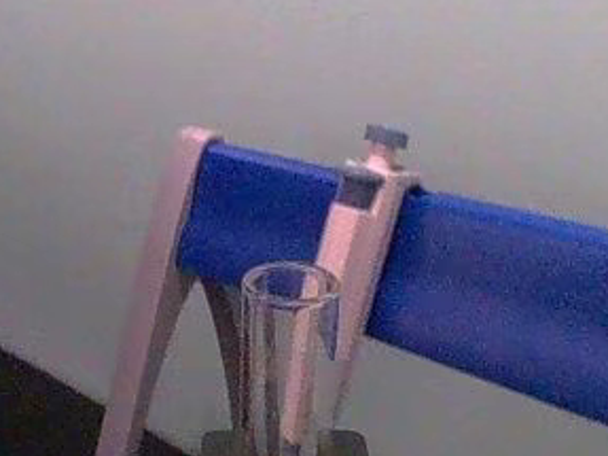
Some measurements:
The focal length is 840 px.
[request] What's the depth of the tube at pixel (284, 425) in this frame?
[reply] 14.7 cm
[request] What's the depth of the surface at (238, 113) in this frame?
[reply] 56.2 cm
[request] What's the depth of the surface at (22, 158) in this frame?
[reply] 72.2 cm
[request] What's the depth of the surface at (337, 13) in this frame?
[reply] 50.0 cm
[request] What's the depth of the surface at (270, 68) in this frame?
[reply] 53.8 cm
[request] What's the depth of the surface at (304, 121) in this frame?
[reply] 53.0 cm
